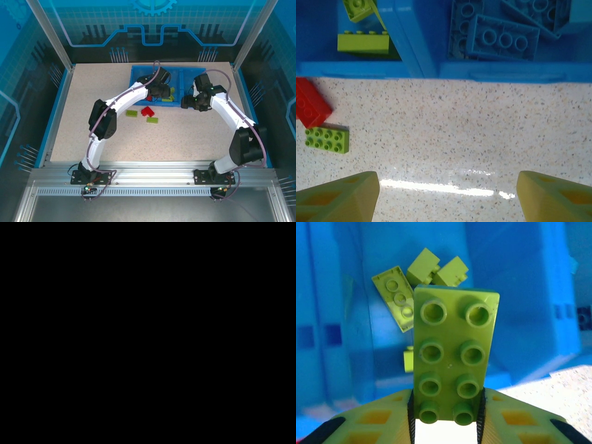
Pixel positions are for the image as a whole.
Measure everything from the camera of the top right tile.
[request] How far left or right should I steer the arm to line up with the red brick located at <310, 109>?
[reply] left by 179 millimetres
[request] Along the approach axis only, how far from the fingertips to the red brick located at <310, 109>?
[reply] ~144 millimetres
